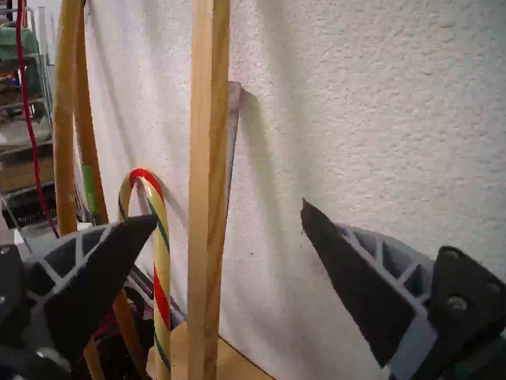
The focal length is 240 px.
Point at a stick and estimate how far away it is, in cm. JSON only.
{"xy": [210, 13], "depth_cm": 14.9}
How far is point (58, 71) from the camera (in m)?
0.257
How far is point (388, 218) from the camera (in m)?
0.159
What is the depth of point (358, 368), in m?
0.207
